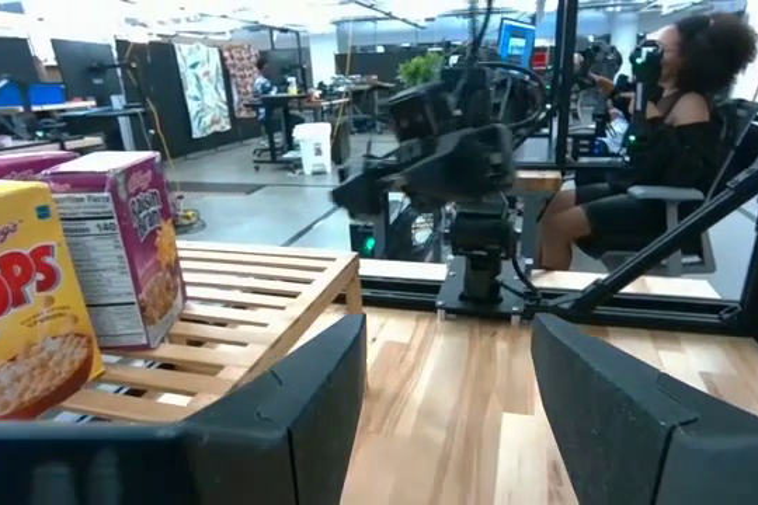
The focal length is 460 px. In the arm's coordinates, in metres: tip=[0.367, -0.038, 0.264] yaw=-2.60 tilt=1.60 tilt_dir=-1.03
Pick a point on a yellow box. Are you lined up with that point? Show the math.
Yellow box: at (13, 316)
Spot straight below the gripper: below the image
Error right in the image ≈ -0.218 m
Error up in the image ≈ 0.110 m
Image right, in the arm's axes = (cos(yaw), sin(yaw)) = (cos(-2.60), sin(-2.60)) = (-0.857, -0.516)
Image up, in the arm's axes = (-sin(yaw), cos(yaw)) = (0.516, -0.857)
Move = error right × image right + error up × image up = -0.218 × (-0.857, -0.516) + 0.110 × (0.516, -0.857) = (0.244, 0.018) m
Goal = tip + move = (0.367, -0.038) + (0.244, 0.018) = (0.611, -0.020) m
Distance to move = √(0.244² + 0.018²) = 0.245 m
Lined up (within 0.02 m)? 0.245 ≥ 0.02, so no
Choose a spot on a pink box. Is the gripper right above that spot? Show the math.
Pink box: at (122, 246)
Spot straight below the gripper: below the image
Error right in the image ≈ -0.189 m
Error up in the image ≈ 0.164 m
Image right, in the arm's axes = (cos(yaw), sin(yaw)) = (cos(-2.60), sin(-2.60)) = (-0.857, -0.516)
Image up, in the arm's axes = (-sin(yaw), cos(yaw)) = (0.516, -0.857)
Move = error right × image right + error up × image up = -0.189 × (-0.857, -0.516) + 0.164 × (0.516, -0.857) = (0.247, -0.043) m
Goal = tip + move = (0.367, -0.038) + (0.247, -0.043) = (0.614, -0.081) m
Distance to move = √(0.247² + (-0.043)²) = 0.251 m
Lined up (within 0.02 m)? 0.251 ≥ 0.02, so no
